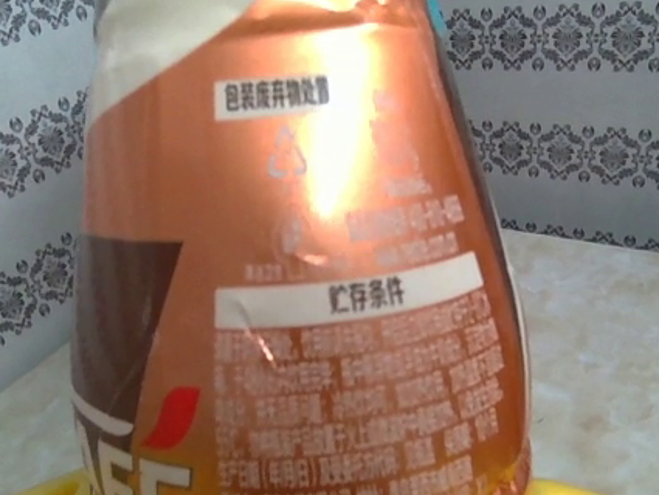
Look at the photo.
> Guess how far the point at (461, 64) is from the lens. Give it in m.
The point at (461, 64) sits about 0.75 metres away.
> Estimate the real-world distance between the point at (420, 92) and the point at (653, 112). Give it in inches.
About 27 inches.
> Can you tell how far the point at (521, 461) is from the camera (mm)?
I'd say 70 millimetres.
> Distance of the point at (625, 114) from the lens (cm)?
That's 68 centimetres.
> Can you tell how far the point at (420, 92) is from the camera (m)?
About 0.07 metres from the camera.
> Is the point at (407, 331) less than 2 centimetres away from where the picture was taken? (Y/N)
N
